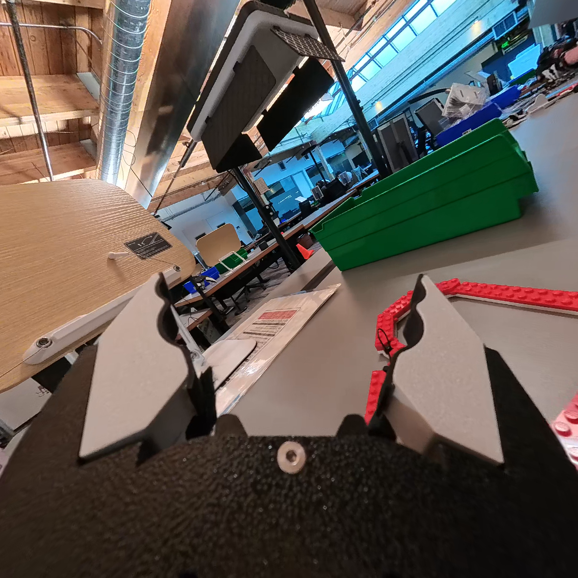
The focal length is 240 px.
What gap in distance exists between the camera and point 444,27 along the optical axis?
477.7cm

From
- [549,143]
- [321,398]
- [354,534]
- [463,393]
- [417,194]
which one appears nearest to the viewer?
[354,534]

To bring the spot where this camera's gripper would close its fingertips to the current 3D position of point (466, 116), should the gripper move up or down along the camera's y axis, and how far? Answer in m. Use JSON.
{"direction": "up", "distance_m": 1.034}

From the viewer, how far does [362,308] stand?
31.3 centimetres

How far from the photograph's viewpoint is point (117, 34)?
1826 mm

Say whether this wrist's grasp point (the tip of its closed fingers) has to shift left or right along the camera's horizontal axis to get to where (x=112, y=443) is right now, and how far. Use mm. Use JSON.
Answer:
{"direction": "left", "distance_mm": 40}

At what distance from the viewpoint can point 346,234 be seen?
421 mm

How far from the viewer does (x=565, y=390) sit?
12.6 cm

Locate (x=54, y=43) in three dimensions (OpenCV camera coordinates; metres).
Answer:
(-2.287, -2.393, 2.367)

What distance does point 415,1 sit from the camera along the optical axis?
4287 mm

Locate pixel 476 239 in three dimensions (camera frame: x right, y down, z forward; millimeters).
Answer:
(238, -63, 307)

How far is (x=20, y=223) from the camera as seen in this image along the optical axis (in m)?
0.313

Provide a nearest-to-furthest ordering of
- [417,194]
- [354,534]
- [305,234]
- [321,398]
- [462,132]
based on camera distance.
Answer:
1. [354,534]
2. [321,398]
3. [417,194]
4. [462,132]
5. [305,234]

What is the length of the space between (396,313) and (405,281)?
0.284 ft

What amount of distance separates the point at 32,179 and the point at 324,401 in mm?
4976

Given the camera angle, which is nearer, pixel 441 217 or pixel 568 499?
pixel 568 499

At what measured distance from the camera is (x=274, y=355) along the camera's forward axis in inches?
12.93

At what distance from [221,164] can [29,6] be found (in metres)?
3.195

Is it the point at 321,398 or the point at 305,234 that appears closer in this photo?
the point at 321,398

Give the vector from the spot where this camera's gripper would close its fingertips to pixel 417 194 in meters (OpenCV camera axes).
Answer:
(0.174, -0.113, 0.176)

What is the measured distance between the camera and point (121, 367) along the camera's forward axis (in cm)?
7.3

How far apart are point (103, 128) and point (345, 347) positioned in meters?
3.695

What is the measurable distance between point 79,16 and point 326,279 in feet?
12.205

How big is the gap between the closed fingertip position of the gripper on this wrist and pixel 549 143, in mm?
680

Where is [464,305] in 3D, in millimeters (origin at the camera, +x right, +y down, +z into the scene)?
(158, 15, 220)

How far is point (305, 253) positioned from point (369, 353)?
254.3 cm

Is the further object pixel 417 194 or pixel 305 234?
pixel 305 234
